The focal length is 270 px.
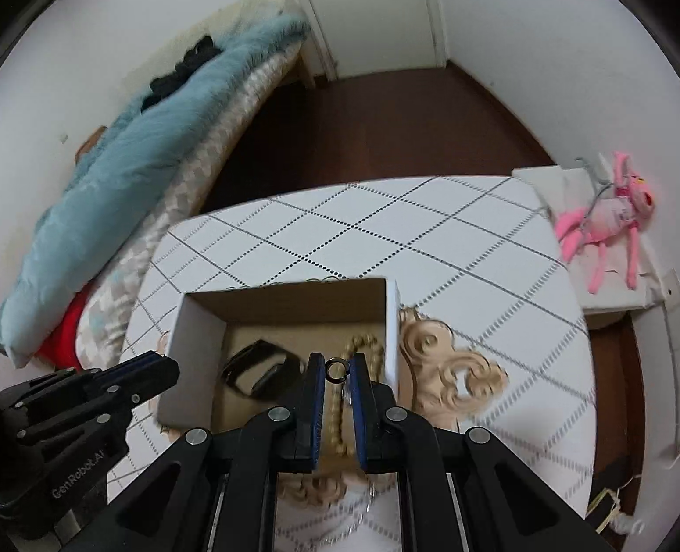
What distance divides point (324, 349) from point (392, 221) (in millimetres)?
145

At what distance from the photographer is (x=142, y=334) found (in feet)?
0.943

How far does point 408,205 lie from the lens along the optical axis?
0.911 feet

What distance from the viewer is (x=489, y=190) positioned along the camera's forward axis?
264mm

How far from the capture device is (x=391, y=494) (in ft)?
0.486

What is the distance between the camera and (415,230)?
26.0 cm

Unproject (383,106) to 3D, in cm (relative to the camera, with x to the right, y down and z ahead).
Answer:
(23.6, -92.9, 125.4)

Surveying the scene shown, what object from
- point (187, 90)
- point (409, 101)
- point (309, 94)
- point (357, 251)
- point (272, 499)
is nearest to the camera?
point (272, 499)

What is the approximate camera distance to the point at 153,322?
0.957 feet

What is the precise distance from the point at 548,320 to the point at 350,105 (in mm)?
1559

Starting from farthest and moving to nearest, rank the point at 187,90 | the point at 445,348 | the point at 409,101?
the point at 409,101 > the point at 187,90 > the point at 445,348

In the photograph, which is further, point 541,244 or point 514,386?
point 541,244

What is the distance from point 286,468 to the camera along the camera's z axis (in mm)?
59

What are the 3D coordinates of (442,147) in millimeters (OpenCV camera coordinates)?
(421, -531, 968)

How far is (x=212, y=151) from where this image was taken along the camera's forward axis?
557 mm

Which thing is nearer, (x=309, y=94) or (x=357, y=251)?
(x=357, y=251)

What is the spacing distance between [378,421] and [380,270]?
0.598 ft

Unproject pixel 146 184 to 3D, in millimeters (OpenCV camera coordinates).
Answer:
(-354, -175, 385)

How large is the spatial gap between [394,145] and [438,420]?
1.103m

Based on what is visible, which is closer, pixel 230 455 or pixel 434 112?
pixel 230 455

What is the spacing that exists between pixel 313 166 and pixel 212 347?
1.006 meters

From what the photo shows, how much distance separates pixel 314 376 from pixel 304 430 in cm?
2.8

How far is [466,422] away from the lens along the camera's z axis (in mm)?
163
